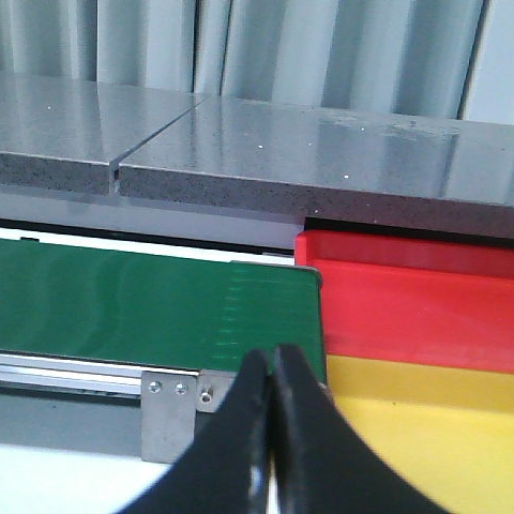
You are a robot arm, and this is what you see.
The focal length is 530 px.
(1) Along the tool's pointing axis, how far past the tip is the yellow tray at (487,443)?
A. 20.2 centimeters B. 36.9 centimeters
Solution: A. 20.2 centimeters
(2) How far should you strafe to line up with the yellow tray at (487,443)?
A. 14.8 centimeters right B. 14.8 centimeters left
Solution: A. 14.8 centimeters right
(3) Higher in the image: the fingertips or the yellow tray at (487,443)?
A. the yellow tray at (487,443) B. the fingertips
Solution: B. the fingertips
